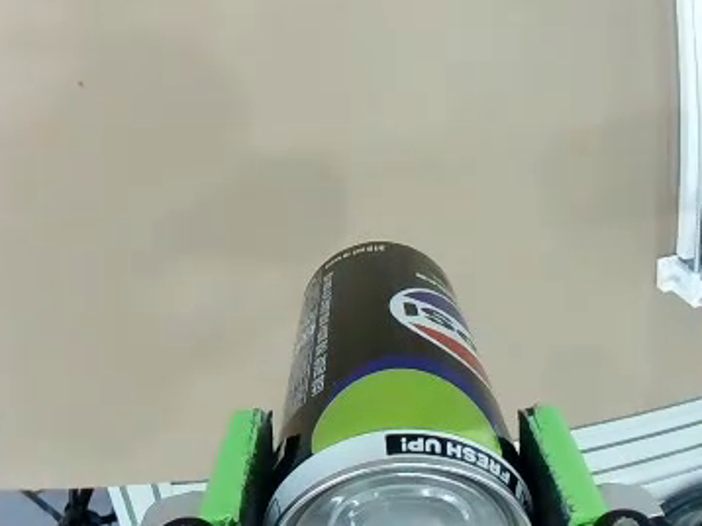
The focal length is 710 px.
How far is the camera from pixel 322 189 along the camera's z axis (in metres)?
0.370

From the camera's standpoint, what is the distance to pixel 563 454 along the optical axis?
0.392 feet

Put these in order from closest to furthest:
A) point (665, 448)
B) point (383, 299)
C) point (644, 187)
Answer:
1. point (383, 299)
2. point (644, 187)
3. point (665, 448)

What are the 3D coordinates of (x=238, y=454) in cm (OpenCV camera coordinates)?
(-2.0, 3.5, 12.5)

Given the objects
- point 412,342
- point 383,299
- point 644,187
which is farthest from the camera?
point 644,187

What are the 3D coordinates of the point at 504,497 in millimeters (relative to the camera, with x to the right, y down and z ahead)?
(25, 38, 110)

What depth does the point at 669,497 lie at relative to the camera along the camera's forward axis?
2.182 ft

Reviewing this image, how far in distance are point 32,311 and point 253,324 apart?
129 mm

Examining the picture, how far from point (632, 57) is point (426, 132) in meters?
0.123

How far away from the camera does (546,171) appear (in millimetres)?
376

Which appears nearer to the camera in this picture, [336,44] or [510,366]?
[336,44]

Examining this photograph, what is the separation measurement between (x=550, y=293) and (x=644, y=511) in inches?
12.00

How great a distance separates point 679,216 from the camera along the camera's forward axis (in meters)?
0.391

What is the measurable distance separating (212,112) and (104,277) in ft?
0.364

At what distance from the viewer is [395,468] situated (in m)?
0.110

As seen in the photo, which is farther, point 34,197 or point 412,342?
point 34,197

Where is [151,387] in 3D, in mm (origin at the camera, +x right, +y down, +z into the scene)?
(-116, 74, 404)

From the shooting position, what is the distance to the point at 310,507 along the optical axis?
0.111m

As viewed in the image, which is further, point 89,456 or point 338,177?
point 89,456

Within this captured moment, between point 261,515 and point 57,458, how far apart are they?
35.4 centimetres

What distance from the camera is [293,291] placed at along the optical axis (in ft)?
1.276

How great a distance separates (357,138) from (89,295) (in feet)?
0.565

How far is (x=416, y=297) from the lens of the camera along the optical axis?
0.587 feet
